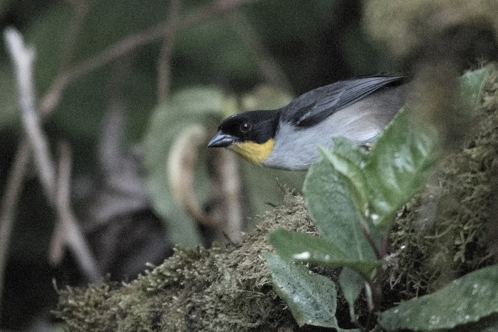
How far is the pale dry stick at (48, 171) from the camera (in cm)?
505.2
